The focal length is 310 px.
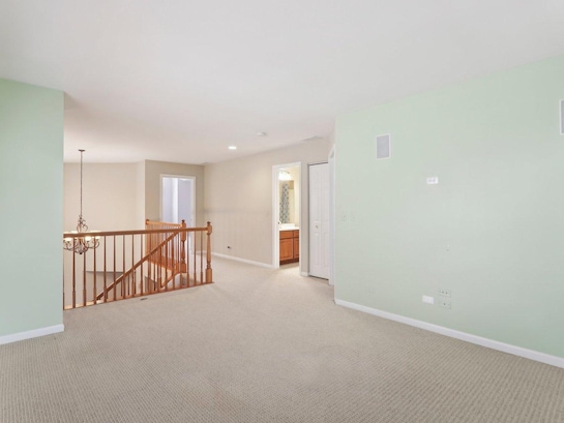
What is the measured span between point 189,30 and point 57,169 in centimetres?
222

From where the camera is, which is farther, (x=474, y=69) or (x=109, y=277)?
(x=109, y=277)

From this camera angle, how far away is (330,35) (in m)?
2.21

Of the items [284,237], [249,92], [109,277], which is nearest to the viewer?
[249,92]

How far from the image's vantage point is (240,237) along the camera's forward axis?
7472 millimetres

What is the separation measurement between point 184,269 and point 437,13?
5017 millimetres

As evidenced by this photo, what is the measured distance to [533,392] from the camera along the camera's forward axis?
2105mm

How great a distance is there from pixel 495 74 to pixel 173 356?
3.87 meters

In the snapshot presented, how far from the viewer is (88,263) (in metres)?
8.53

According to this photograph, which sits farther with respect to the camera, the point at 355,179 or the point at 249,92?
the point at 355,179

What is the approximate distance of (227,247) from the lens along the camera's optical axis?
26.1 ft

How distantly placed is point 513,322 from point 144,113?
185 inches

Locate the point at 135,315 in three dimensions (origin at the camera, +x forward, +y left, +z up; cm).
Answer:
(380, 177, -127)

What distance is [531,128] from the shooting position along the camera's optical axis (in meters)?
2.57

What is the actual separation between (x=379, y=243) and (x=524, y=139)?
1.75 m

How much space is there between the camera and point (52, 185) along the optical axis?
10.8 feet

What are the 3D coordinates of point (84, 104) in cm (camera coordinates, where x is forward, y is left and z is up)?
(376, 235, 127)

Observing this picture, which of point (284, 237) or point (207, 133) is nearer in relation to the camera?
point (207, 133)

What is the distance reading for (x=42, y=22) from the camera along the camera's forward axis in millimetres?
2109

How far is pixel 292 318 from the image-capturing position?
3.67 m

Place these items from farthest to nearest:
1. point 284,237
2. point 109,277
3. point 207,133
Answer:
point 109,277 → point 284,237 → point 207,133

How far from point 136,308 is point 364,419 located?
3.24 m

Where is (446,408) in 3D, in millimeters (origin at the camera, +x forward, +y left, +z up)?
(1975, -1084, -1292)
